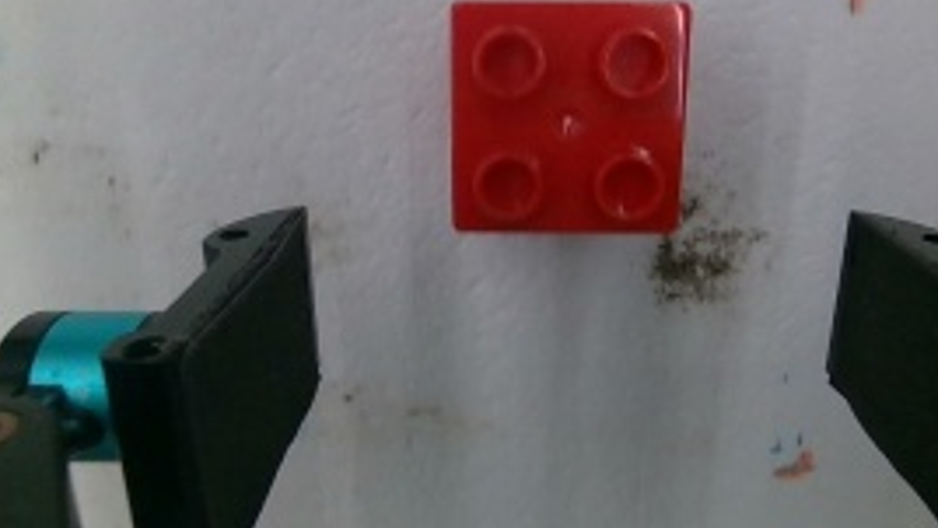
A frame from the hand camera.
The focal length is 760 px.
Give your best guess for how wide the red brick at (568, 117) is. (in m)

0.030 m

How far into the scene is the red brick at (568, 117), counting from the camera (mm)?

The depth is 98 mm.

